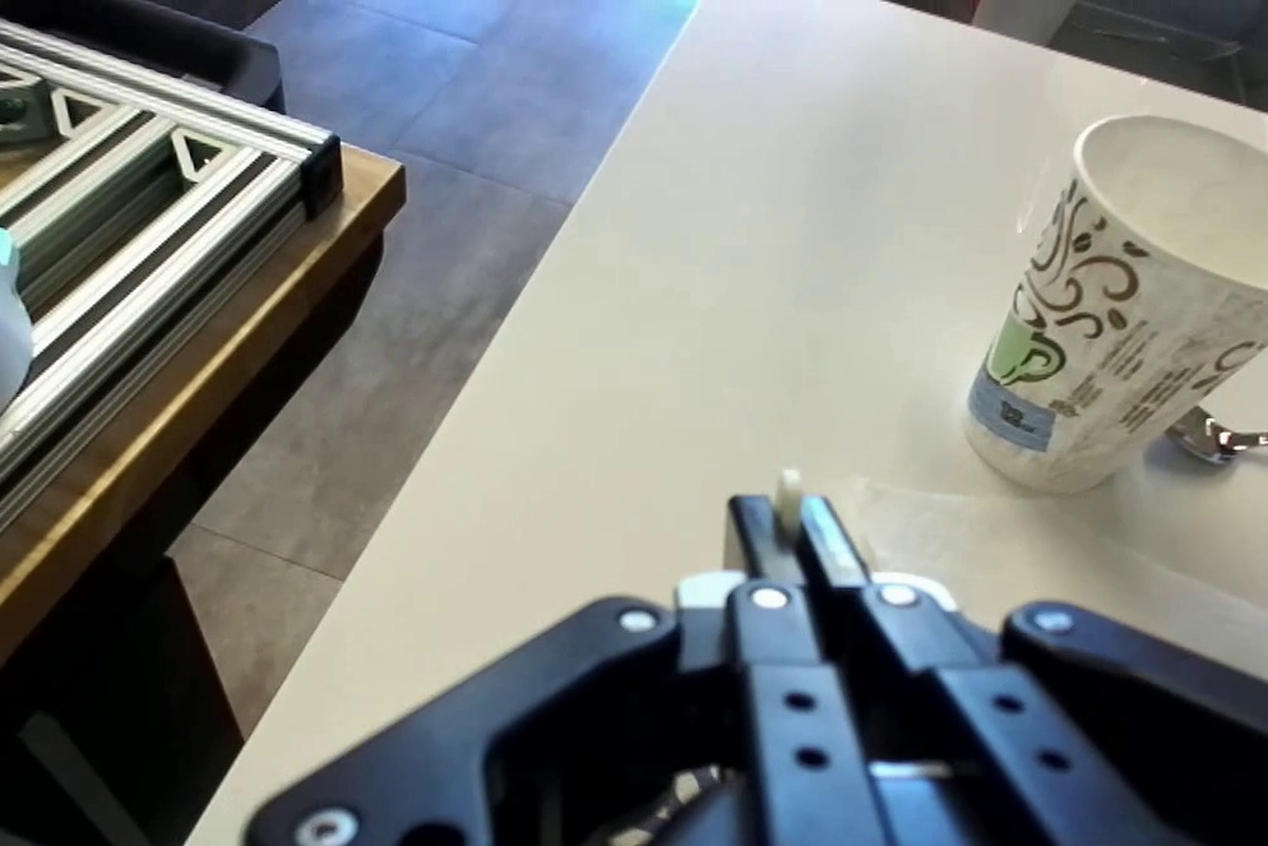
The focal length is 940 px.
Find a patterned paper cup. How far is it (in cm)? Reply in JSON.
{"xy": [1153, 306], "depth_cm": 27.4}
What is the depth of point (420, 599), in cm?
28.9
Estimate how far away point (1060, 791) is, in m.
0.083
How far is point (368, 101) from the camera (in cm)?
191.0
